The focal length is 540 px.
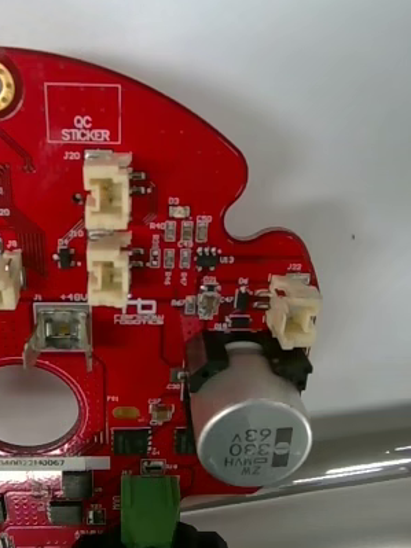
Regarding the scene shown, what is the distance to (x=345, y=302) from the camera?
0.363 feet

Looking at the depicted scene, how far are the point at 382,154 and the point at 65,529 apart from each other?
0.310ft

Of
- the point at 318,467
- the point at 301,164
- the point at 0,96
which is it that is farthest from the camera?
the point at 318,467

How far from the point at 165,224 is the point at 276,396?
3.1 centimetres

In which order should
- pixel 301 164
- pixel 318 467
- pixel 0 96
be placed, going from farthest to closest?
pixel 318 467, pixel 301 164, pixel 0 96

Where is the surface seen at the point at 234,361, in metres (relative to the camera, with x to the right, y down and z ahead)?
(0.004, 0.014, 0.086)

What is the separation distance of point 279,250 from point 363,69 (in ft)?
0.102

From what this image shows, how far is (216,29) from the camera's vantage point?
8.2 cm

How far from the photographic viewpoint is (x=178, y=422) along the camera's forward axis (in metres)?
0.099

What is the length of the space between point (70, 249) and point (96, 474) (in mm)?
47

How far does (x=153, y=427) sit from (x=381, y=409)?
0.058 m

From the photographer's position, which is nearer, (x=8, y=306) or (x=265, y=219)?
(x=8, y=306)

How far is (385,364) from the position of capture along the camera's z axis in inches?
4.75

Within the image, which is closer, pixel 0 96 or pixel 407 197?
pixel 0 96

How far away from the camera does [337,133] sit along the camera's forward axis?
0.093 meters

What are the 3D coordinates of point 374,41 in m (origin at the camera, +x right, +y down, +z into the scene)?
(0.026, -0.035, 0.086)

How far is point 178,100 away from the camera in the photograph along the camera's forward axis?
3.40 inches

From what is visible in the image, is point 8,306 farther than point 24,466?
No

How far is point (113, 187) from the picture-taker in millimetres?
74

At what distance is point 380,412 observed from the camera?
12.9cm

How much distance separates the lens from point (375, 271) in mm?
108

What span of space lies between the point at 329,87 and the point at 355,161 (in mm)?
14

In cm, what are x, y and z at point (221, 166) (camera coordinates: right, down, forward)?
(0.2, -1.6, 8.0)
